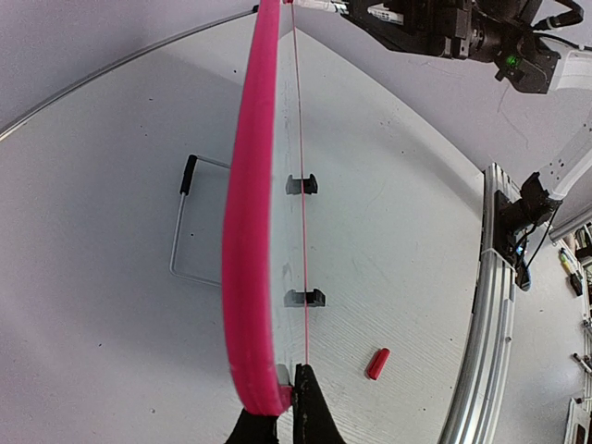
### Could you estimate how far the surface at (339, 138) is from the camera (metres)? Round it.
Close to 0.52 m.

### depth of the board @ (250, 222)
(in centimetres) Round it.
I'd estimate 5 cm.

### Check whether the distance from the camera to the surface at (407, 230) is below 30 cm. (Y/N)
N

